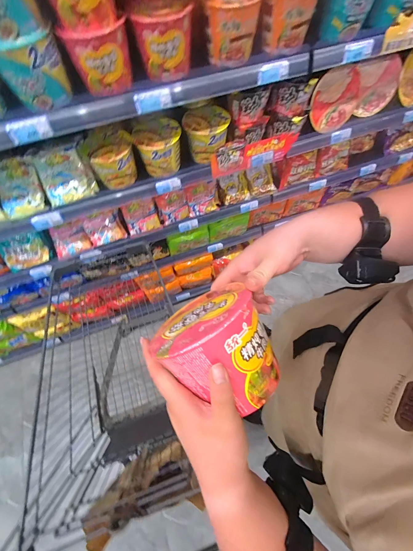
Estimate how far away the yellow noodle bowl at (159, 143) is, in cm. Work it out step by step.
Opposite edges: (158, 116), (159, 179)
Physical span ≈ 19.1 cm
Apparent span = √((159 − 158)² + (179 − 116)²) = 63 px
Focal length ≈ 250 px
Distance = focal length × physical span / apparent span = 250 × 19.1 / 63 = 75.8 cm
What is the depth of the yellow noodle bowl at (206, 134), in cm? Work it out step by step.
Opposite edges: (206, 105), (206, 164)
Physical span ≈ 18.6 cm
Apparent span = 164 − 105 = 59 px
Distance = focal length × physical span / apparent span = 250 × 18.6 / 59 = 78.8 cm
